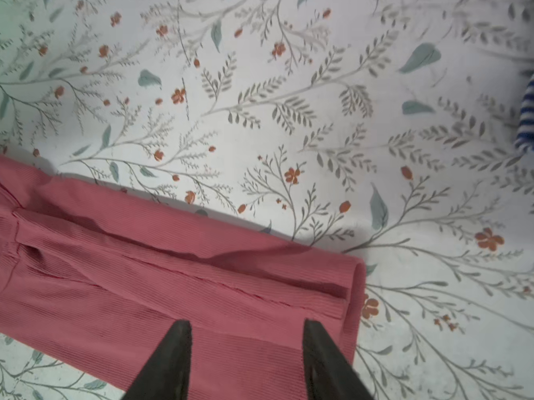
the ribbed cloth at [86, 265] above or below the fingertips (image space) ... Above.
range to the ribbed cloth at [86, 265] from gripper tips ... 22 cm.
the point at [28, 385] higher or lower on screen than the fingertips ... Lower.
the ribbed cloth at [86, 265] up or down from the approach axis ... Down.
